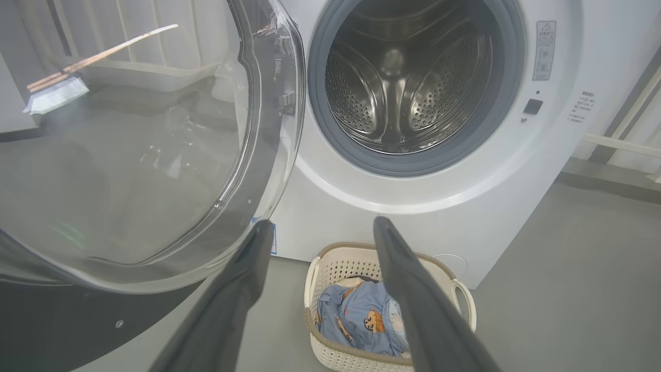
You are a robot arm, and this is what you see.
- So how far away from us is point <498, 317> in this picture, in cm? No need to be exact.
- 57 cm, roughly.
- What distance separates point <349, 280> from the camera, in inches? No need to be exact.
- 22 in.
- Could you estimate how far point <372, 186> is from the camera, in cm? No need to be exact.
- It's 51 cm away.
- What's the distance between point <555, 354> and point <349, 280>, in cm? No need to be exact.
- Estimated: 46 cm.
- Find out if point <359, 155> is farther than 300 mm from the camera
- Yes
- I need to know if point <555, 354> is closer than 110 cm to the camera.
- Yes
